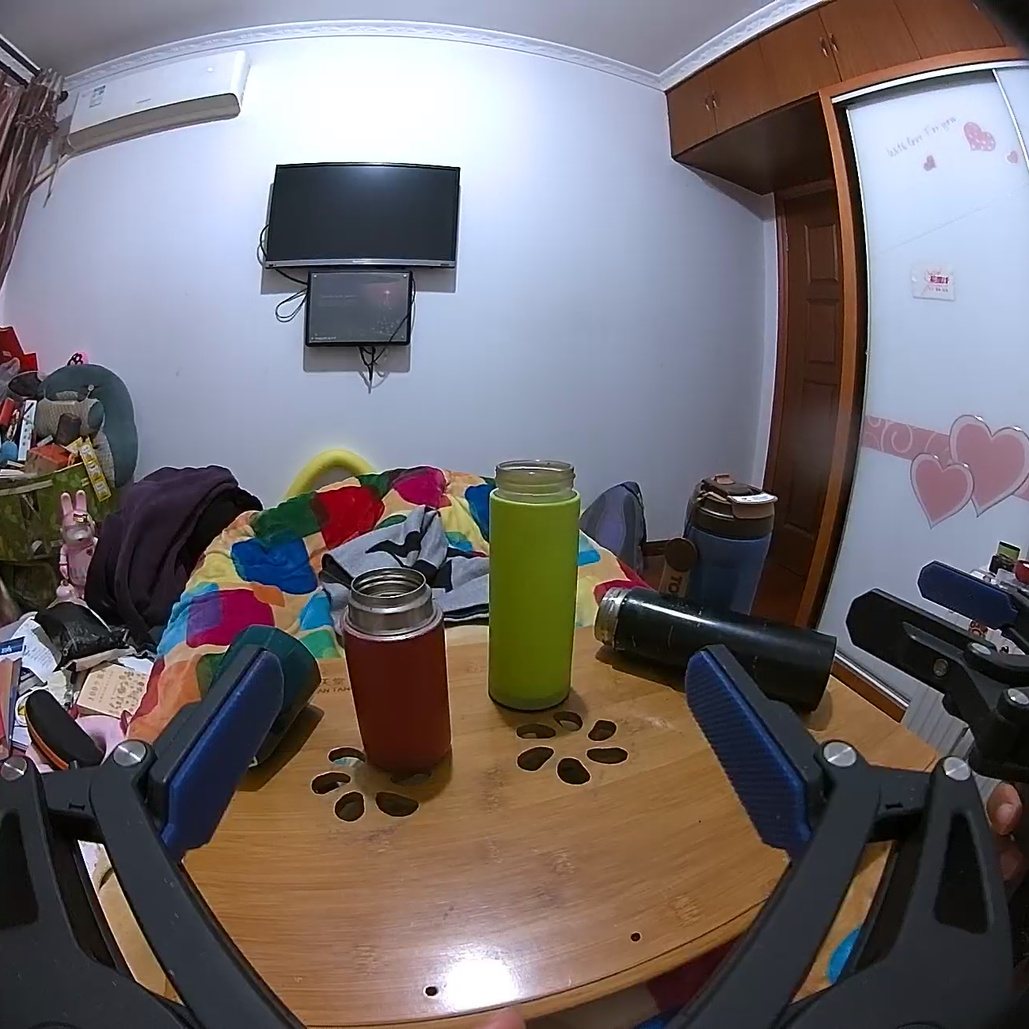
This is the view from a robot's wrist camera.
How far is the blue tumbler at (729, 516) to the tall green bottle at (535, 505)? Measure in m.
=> Approximately 0.182m.
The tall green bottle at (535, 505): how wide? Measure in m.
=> I'd say 0.060m.
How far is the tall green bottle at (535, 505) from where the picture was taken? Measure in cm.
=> I'd estimate 30.6cm.
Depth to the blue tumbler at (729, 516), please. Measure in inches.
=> Roughly 14.5in.
